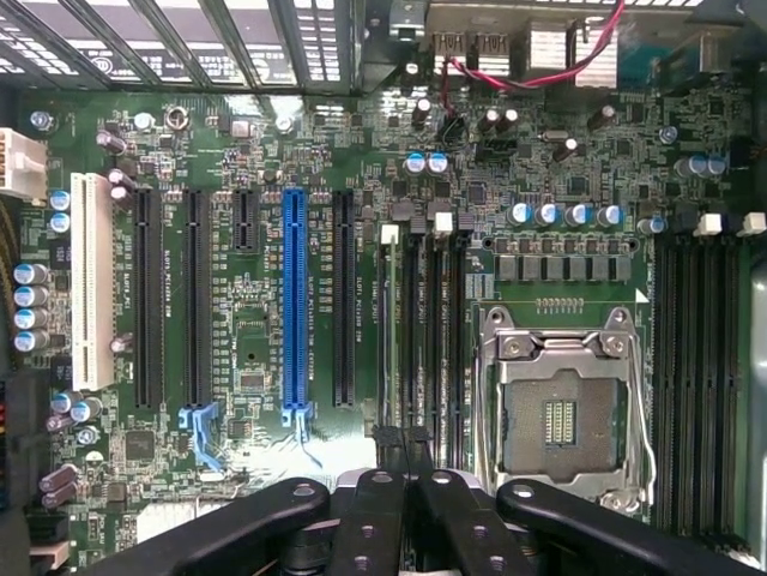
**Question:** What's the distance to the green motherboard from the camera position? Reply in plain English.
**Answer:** It's about 7.8 inches away.

